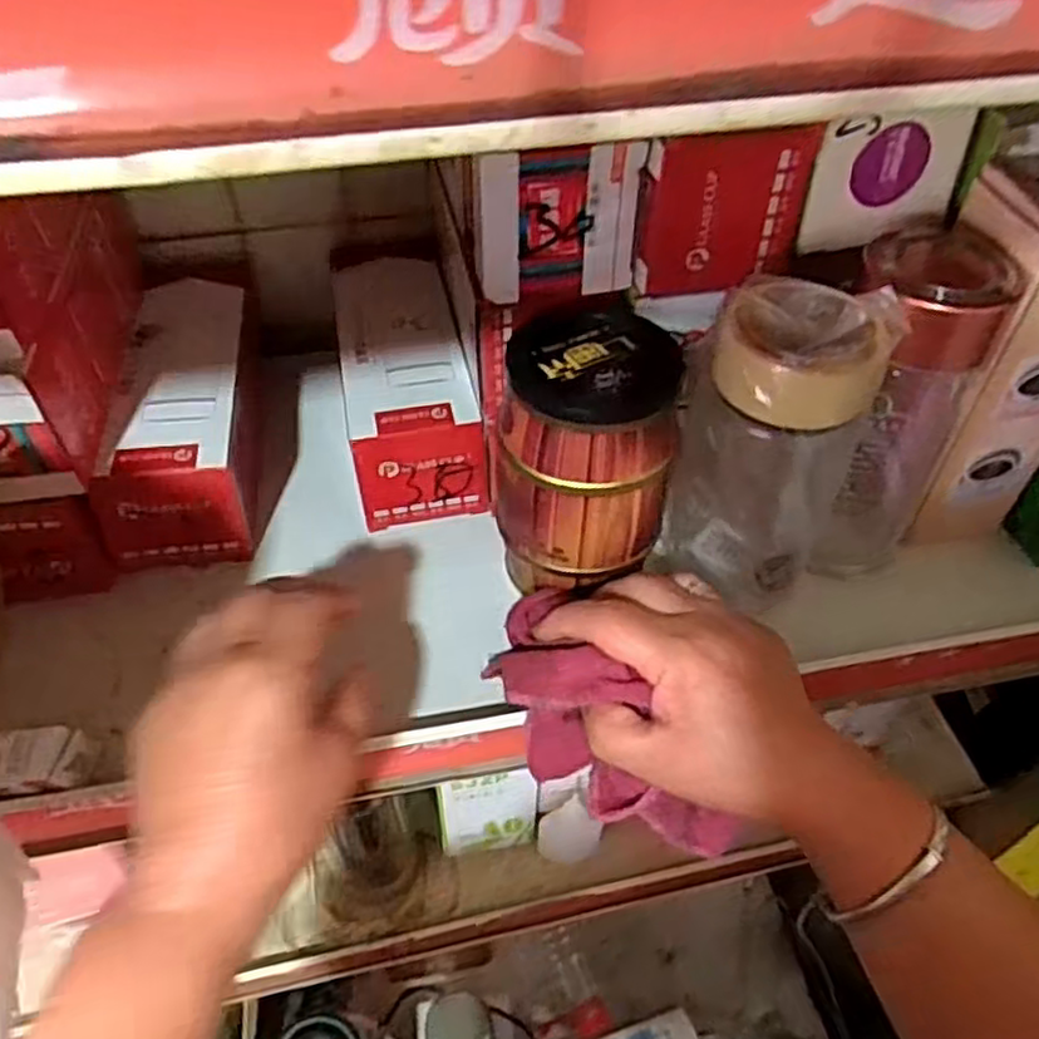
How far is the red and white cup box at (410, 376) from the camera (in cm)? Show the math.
Endpoints: (381, 256), (430, 520)
Actual span ≈ 15.9 cm
Span in pixels = sqrt((430 - 381)^2 + (520 - 256)^2) = 269 px
Focal length ≈ 840 px
Distance from the camera = focal length * actual span / span in pixels = 840 * 15.9 / 269 = 49.7 cm
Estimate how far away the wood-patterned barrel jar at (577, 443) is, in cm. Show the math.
Endpoints: (598, 298), (571, 588)
Actual span ≈ 13.7 cm
Span in pixels = sqrt((598 - 571)^2 + (588 - 298)^2) = 291 px
Distance from the camera = focal length * actual span / span in pixels = 840 * 13.7 / 291 = 39.5 cm
